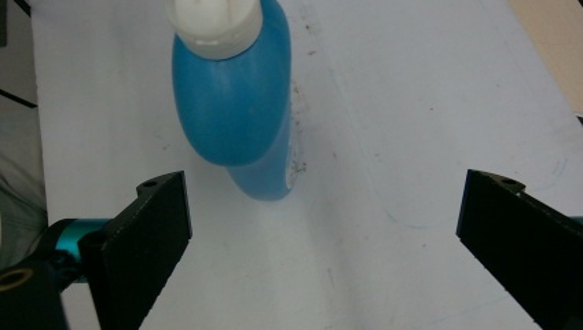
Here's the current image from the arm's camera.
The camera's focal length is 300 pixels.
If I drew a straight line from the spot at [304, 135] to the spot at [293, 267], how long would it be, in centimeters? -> Best guess: 11.9 cm.
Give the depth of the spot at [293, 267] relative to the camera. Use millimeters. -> Close to 256 mm.
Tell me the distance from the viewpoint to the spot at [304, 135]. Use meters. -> Approximately 0.281 m.
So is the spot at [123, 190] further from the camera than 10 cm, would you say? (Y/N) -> Y
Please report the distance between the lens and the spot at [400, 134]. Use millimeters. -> It's roughly 278 mm from the lens.
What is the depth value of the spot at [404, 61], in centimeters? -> I'd say 29.5 cm.
